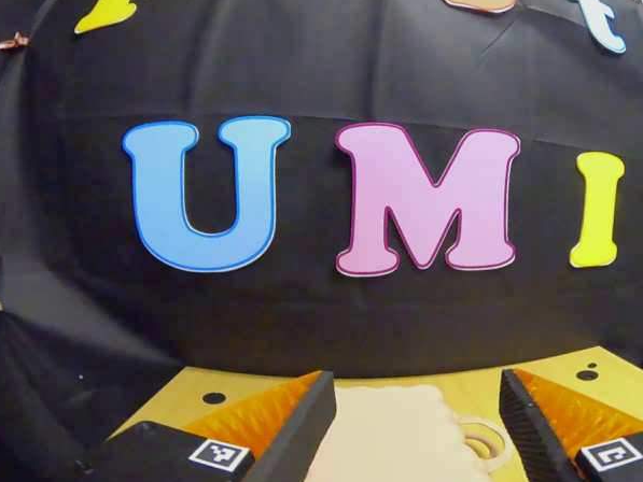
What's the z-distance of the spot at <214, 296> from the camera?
725 millimetres
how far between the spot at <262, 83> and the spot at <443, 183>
441 millimetres
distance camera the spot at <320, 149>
647 millimetres
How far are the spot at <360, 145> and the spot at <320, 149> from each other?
78 millimetres
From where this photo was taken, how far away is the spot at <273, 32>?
623 millimetres
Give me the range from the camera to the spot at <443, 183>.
643 millimetres
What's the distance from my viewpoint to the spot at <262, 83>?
636 millimetres
